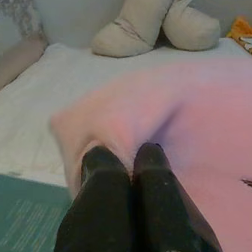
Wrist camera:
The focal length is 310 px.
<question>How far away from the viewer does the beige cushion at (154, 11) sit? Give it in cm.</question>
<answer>112.8 centimetres</answer>
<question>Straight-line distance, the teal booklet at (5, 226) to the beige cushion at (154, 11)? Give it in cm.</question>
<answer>94.8 centimetres</answer>
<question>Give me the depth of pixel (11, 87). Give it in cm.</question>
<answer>92.3 centimetres</answer>
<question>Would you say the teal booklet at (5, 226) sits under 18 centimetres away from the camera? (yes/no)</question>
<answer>no</answer>
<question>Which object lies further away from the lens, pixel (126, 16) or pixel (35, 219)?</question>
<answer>pixel (126, 16)</answer>
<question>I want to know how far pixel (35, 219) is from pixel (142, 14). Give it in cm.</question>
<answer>91.5 centimetres</answer>
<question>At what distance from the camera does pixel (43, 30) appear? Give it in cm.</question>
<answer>134.6 centimetres</answer>
